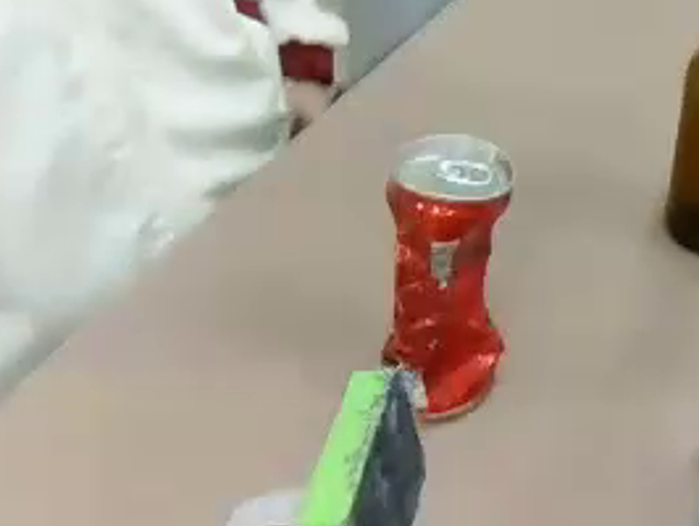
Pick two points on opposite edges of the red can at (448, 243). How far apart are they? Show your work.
Real span ≈ 13.0 cm
Edges: (445, 417), (450, 135)
Span in the image = √((450 - 445)² + (417 - 135)²) = 282 px
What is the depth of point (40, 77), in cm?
46.9
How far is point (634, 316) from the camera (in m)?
0.486
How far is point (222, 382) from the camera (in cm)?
45.0
